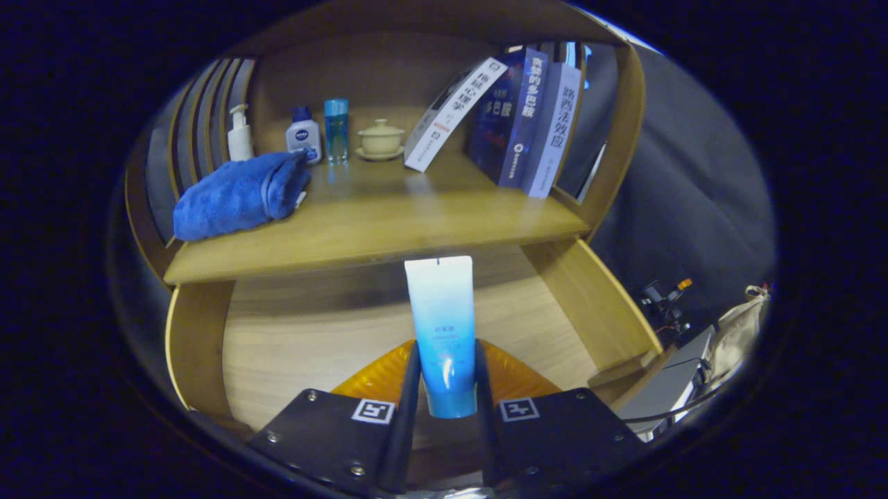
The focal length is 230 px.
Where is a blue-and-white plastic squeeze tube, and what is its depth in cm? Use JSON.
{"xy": [441, 333], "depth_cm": 12.1}
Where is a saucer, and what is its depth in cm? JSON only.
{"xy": [380, 157], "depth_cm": 32.5}
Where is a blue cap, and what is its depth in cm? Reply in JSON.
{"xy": [302, 114], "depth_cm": 23.8}
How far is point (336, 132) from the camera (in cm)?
28.1
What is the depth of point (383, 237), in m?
0.187
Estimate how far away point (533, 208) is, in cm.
26.6
